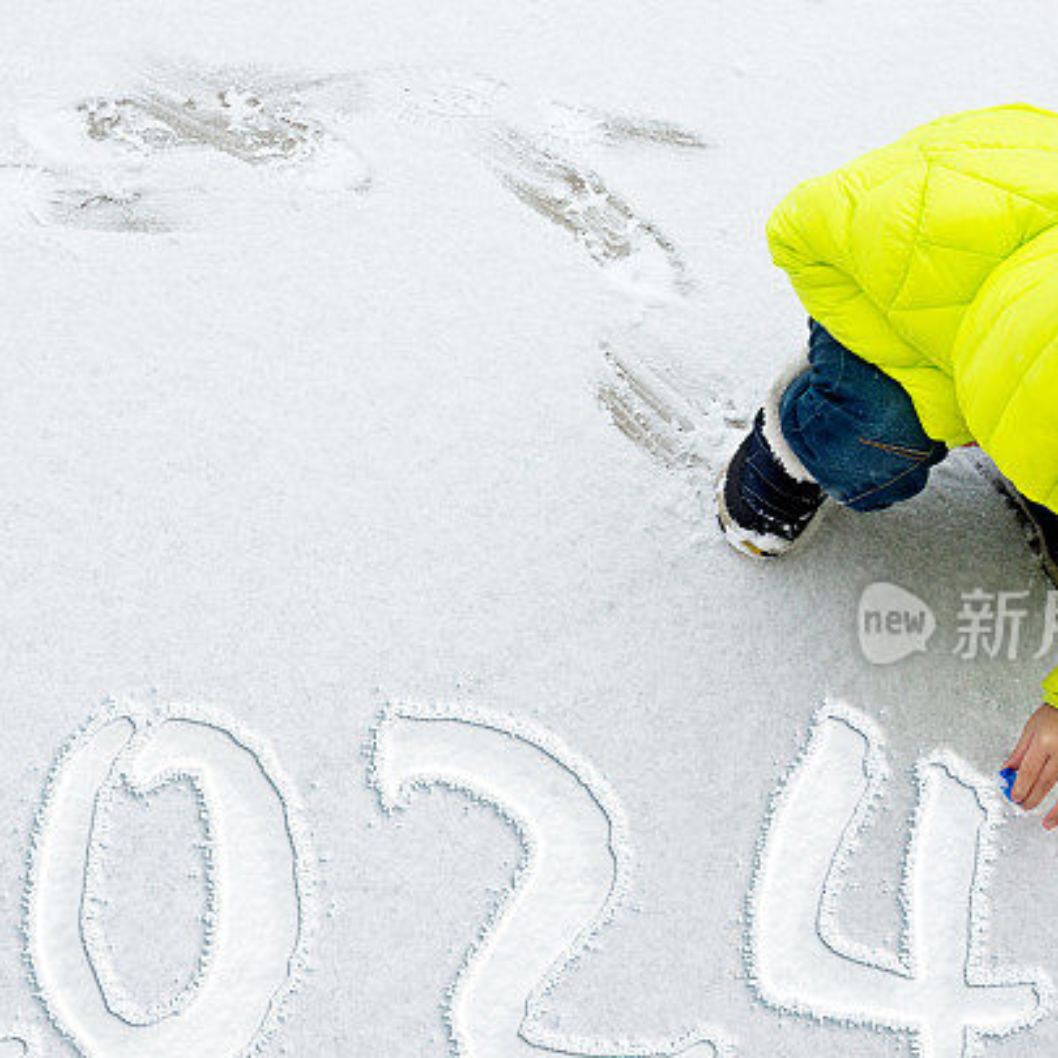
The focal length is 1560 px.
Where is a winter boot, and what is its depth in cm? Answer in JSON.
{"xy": [769, 487], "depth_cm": 146.4}
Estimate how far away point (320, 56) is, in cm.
194.1
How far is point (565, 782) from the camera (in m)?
1.395
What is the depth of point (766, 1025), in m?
1.297
